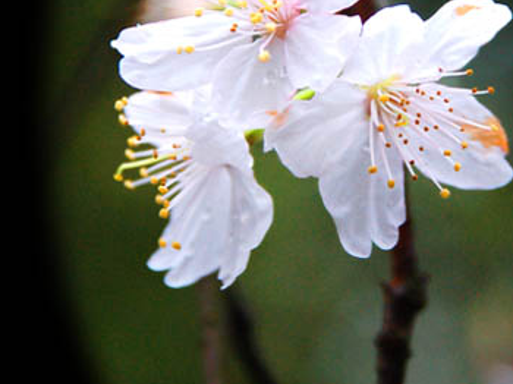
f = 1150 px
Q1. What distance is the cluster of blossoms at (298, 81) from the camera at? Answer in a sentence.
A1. The cluster of blossoms at (298, 81) lies at roughly 5.2 inches from the camera.

